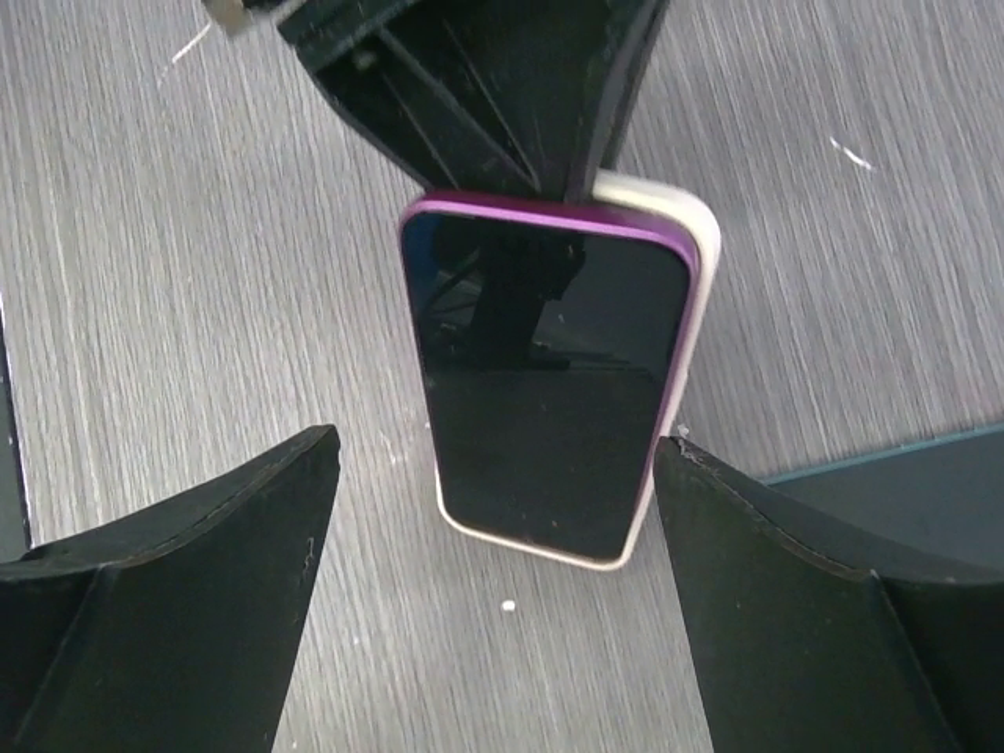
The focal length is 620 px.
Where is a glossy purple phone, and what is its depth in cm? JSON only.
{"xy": [556, 317], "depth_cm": 14.9}
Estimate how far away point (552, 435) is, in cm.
18.0
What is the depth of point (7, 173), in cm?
26.6
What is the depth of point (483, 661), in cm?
24.6
